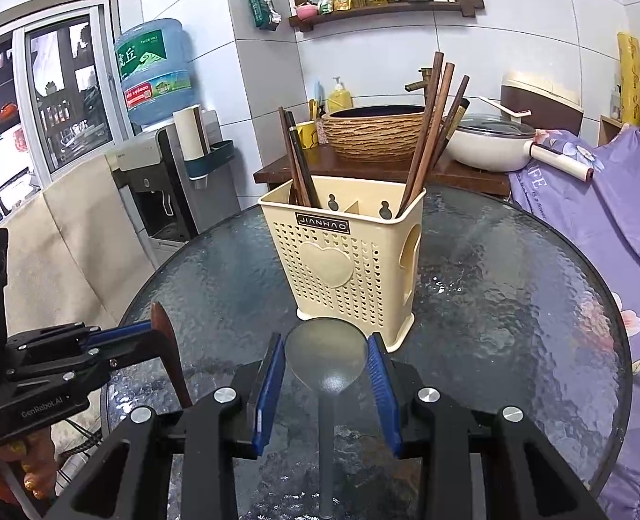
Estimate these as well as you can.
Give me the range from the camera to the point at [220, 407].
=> 0.073m.
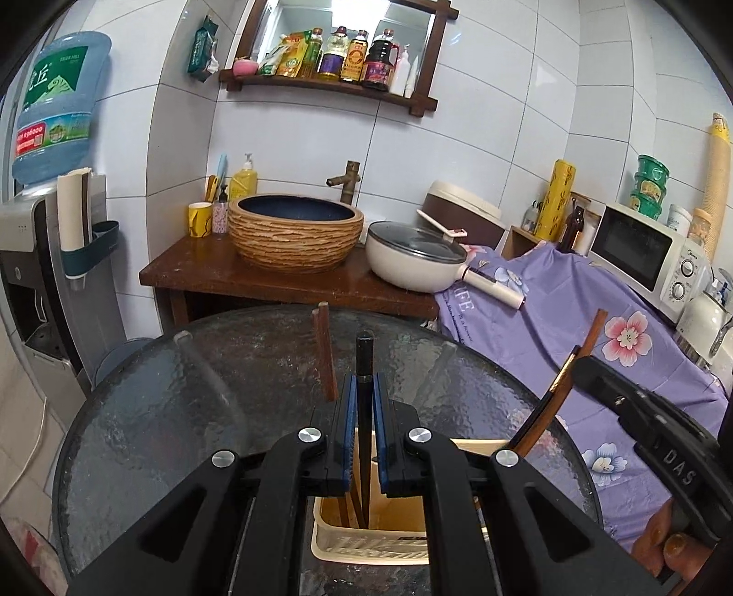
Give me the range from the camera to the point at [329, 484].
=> 0.066m.
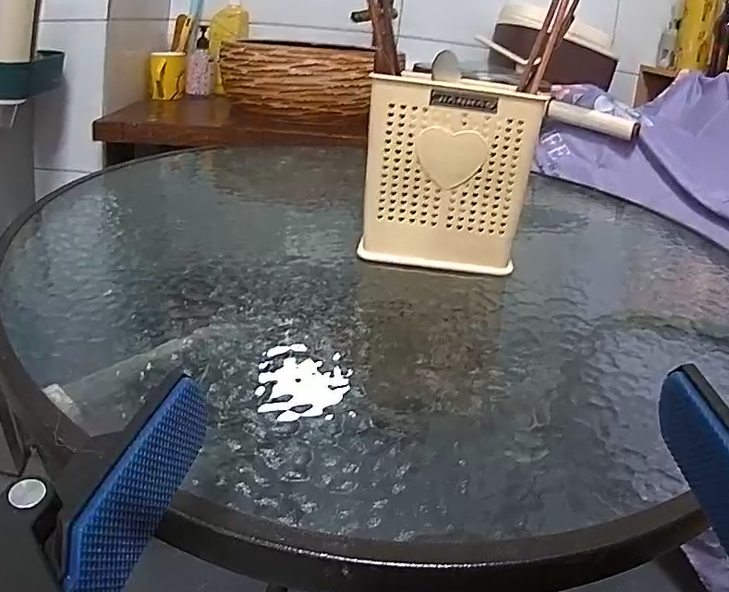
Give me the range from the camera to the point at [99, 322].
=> 0.351m.
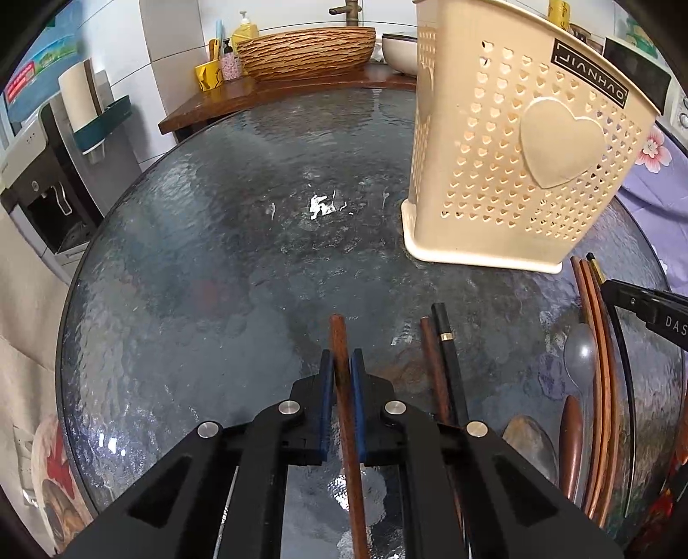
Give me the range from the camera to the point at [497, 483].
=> 0.042m.
